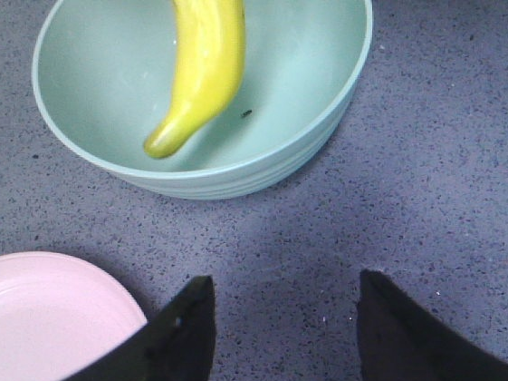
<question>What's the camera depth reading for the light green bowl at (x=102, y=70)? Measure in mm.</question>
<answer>302 mm.</answer>
